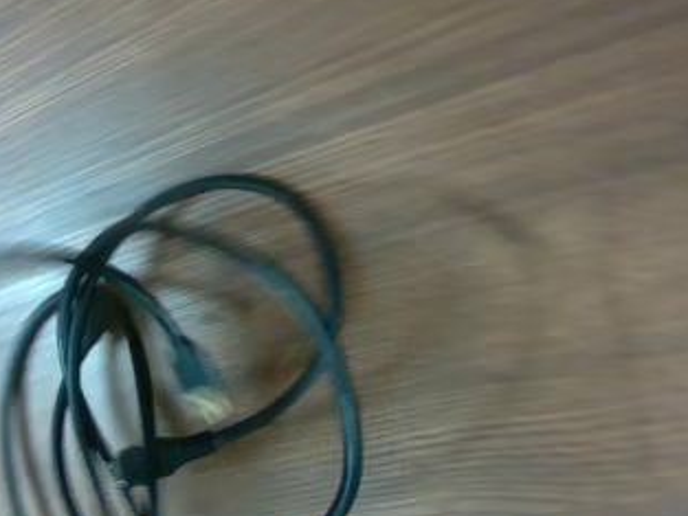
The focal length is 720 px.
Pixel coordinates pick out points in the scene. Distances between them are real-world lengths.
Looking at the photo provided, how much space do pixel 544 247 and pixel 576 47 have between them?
0.064m

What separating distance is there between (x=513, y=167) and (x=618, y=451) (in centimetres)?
10.1

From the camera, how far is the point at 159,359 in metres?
0.293

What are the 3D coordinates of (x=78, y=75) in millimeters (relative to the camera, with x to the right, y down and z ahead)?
(-113, -77, 296)

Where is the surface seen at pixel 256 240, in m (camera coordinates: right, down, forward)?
(-0.035, -0.007, 0.277)

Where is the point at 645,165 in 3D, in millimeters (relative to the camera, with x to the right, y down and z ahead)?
(94, -29, 238)

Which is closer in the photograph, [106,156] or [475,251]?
[475,251]

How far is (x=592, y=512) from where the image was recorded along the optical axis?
0.247 m

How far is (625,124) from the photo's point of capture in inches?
9.40

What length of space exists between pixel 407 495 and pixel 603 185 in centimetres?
12.9

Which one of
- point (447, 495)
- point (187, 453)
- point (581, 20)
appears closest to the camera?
point (581, 20)

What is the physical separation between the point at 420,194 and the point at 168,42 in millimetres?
118

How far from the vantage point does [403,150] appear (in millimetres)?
259

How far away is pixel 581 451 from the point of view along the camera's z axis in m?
0.247

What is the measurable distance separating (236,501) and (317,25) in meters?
0.190

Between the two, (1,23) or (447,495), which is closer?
(447,495)

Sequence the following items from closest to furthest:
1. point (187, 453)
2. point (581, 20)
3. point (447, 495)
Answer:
1. point (581, 20)
2. point (447, 495)
3. point (187, 453)

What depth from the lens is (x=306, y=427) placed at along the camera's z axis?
27.5 centimetres

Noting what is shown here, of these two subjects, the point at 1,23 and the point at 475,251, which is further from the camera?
the point at 1,23

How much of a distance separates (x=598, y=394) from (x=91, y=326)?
203mm

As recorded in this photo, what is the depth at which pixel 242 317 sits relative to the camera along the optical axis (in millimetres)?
281

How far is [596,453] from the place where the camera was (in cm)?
24.6

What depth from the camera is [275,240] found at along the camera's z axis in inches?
10.82
